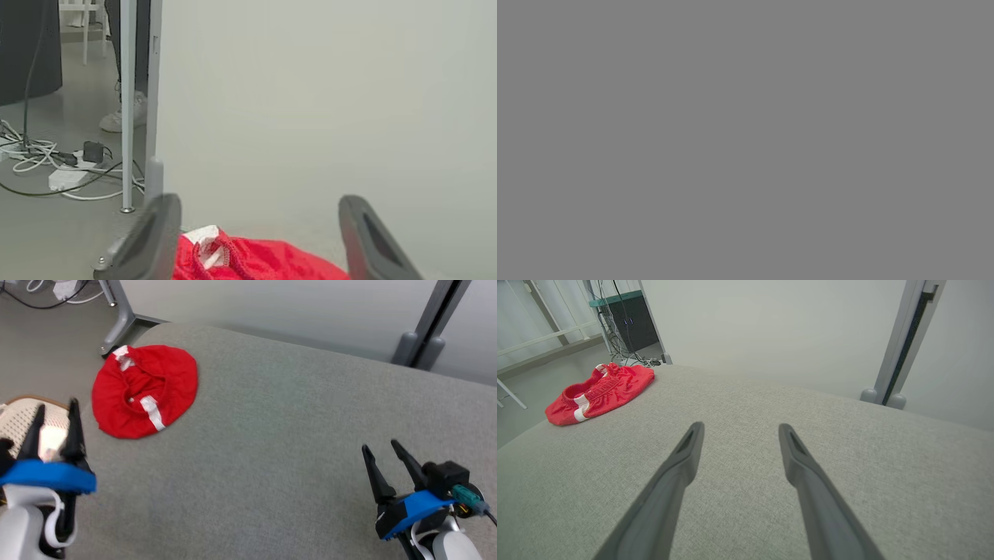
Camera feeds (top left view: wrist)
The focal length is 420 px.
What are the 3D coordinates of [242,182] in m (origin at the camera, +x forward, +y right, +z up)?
(0.918, -0.013, -0.093)

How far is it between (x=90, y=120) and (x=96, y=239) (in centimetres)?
98.4

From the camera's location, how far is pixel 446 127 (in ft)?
2.258

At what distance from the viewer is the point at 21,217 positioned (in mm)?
1200

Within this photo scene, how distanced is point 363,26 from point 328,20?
0.208ft

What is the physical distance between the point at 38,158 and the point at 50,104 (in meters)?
0.744

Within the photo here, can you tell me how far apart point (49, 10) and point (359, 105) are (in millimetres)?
2011

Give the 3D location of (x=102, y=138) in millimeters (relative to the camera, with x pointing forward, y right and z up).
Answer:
(1727, -584, 5)

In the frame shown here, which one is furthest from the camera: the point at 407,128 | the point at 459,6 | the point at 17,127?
the point at 17,127

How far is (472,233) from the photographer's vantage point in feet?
2.322

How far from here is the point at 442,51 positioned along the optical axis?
664mm

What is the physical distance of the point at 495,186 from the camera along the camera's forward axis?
672 millimetres

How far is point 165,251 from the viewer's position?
8.7 centimetres

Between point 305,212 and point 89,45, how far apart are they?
3.165m

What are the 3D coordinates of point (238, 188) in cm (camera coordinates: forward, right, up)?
(92.8, -2.1, -10.9)

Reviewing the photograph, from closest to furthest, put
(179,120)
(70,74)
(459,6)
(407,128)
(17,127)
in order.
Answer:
(459,6) → (407,128) → (179,120) → (17,127) → (70,74)

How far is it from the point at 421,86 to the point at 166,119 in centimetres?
54.9

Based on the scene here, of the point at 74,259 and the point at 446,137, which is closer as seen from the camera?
the point at 446,137

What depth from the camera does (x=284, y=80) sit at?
31.79 inches

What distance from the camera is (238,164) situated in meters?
0.910

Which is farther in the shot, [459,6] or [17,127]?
[17,127]

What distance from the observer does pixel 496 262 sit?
70.0cm
